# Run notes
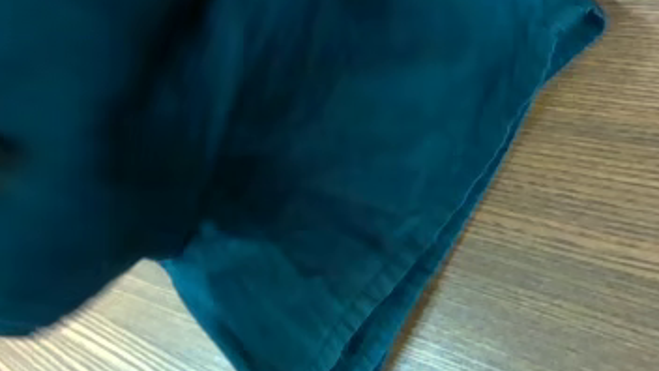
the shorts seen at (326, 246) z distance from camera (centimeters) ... 32.5
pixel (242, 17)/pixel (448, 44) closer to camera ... pixel (448, 44)
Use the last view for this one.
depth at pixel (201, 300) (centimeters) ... 36.7
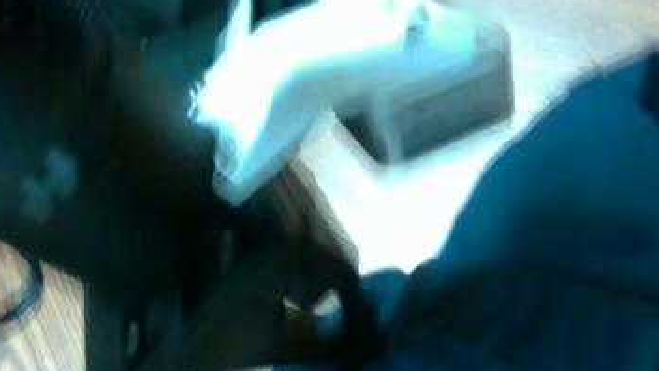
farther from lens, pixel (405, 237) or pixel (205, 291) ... pixel (405, 237)
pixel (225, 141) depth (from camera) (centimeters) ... 15.0
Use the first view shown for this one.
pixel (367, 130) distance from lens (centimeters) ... 31.2
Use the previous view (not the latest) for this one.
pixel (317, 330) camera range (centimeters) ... 32.4
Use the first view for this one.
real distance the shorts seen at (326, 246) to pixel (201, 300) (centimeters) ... 9.4
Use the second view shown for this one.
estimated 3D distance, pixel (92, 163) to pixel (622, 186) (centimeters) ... 20.2
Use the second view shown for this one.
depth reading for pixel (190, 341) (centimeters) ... 13.7
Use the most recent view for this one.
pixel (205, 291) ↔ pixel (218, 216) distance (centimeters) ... 1.8
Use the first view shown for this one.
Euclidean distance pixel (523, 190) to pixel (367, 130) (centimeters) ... 8.6
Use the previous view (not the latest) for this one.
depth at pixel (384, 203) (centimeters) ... 30.5
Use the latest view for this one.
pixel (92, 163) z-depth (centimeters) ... 12.9
